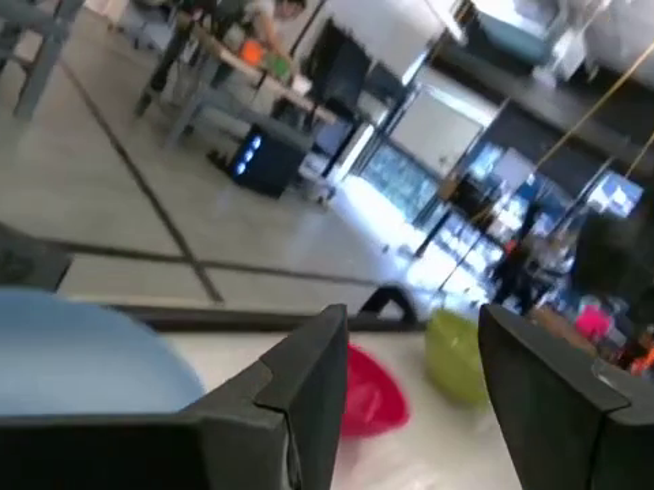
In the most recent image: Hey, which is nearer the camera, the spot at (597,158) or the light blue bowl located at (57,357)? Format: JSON {"value": "light blue bowl located at (57,357)"}
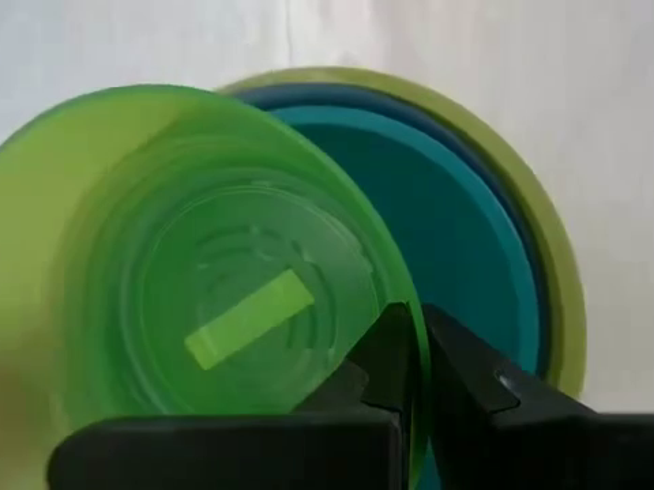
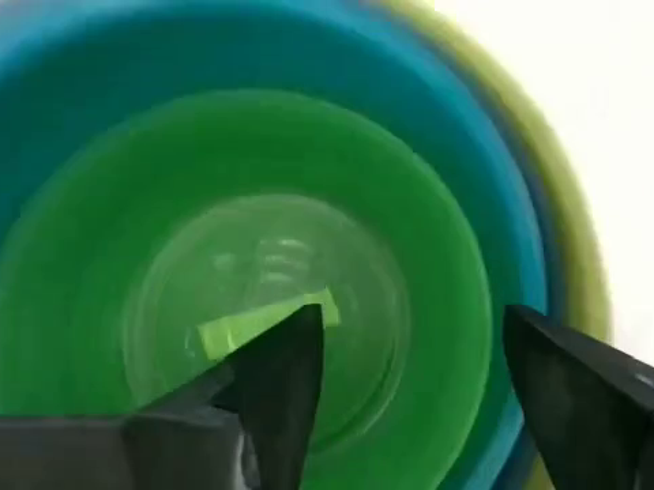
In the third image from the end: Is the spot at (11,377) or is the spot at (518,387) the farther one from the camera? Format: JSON {"value": "spot at (11,377)"}
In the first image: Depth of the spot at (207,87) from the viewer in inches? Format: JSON {"value_in": 120}
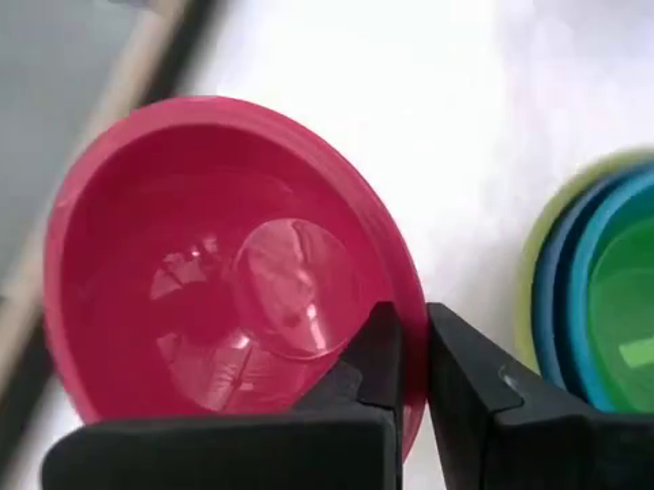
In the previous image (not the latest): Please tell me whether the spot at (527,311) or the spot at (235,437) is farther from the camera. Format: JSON {"value": "spot at (527,311)"}
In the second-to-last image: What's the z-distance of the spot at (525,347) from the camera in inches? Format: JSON {"value_in": 3}
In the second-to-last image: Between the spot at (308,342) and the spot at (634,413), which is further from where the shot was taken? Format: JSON {"value": "spot at (308,342)"}
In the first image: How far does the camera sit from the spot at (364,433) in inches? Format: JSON {"value_in": 16}
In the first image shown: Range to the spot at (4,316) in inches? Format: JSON {"value_in": 11}
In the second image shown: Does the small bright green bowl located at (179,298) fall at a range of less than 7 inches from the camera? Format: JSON {"value": true}
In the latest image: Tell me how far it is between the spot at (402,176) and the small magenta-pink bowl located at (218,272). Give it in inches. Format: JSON {"value_in": 6}
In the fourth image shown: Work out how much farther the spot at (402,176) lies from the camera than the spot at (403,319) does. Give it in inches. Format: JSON {"value_in": 7}
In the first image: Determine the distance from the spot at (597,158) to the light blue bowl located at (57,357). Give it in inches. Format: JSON {"value_in": 179}
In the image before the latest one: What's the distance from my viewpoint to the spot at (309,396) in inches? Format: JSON {"value_in": 4}
